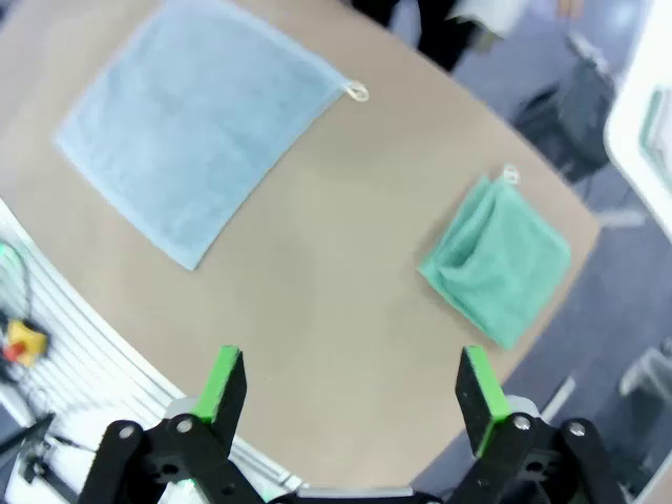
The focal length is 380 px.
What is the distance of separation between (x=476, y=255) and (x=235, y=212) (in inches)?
12.45

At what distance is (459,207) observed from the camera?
0.503 metres

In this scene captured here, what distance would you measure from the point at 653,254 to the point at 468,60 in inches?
52.61

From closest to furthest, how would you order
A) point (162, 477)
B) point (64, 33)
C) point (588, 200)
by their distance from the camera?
point (162, 477) < point (64, 33) < point (588, 200)

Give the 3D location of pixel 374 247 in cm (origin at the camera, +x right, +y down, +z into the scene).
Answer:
(4.8, -1.6, 50.0)

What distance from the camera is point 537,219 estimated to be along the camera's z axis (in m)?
0.483

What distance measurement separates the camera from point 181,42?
482 millimetres

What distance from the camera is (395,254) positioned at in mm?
501

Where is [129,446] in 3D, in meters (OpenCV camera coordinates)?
(-0.055, 0.049, 0.081)

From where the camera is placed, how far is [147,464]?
0.274ft

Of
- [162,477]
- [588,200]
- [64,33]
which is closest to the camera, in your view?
[162,477]

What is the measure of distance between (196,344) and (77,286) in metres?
0.217

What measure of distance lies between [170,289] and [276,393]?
0.206 m

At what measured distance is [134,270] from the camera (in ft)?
1.604

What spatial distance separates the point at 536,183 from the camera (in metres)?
0.508

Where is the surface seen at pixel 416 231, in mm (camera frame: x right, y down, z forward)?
(105, -38, 502)

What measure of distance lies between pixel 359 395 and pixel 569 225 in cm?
40.8

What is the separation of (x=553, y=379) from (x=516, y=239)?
135.2 cm

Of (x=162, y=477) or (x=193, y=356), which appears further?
(x=193, y=356)

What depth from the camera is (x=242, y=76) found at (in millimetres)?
487

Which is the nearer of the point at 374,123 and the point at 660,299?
the point at 374,123

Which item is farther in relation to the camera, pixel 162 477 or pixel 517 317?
pixel 517 317

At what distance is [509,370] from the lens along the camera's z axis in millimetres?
514
